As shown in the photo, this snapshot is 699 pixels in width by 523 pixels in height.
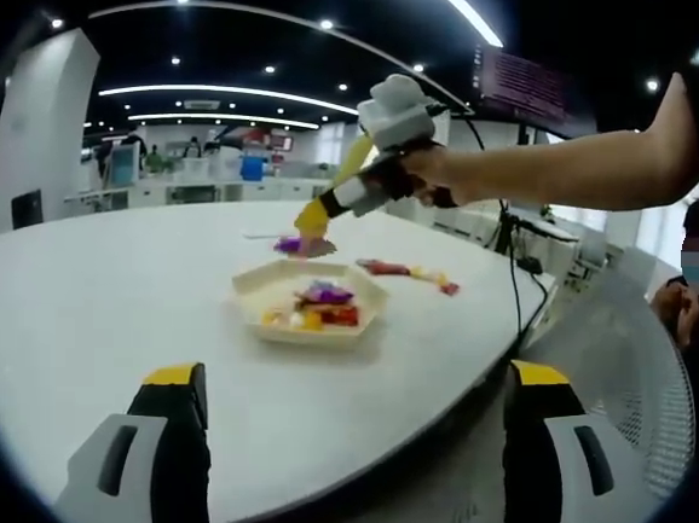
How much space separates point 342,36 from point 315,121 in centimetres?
320.5

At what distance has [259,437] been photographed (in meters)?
0.153

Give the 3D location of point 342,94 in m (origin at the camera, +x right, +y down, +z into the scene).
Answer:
(-0.153, -3.462, 4.505)

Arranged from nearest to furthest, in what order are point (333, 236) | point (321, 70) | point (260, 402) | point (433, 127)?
point (260, 402) < point (433, 127) < point (333, 236) < point (321, 70)

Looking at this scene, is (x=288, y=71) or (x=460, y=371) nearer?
(x=460, y=371)

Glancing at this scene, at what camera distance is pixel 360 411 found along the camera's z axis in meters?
0.196

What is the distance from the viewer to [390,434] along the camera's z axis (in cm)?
17.4

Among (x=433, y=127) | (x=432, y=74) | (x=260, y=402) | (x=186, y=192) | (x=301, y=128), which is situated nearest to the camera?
(x=260, y=402)

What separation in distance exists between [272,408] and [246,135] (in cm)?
637.5

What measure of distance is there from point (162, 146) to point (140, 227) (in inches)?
254.16

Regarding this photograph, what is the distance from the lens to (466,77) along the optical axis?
114.52 inches

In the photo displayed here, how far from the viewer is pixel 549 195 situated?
0.661ft

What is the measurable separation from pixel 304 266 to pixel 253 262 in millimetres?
123

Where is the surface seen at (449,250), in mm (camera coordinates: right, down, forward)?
(302, -32, 734)

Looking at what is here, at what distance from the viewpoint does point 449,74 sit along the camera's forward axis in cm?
295.2

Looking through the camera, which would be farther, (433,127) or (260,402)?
(433,127)

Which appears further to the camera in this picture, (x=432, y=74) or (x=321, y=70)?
(x=321, y=70)

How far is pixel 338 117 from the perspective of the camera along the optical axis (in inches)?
199.32

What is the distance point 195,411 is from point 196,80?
561.0 centimetres

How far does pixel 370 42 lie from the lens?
7.788 ft

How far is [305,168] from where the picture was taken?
14.181 feet

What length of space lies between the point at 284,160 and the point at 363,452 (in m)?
5.757

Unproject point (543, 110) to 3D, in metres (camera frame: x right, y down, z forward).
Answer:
(0.724, -0.560, 0.618)
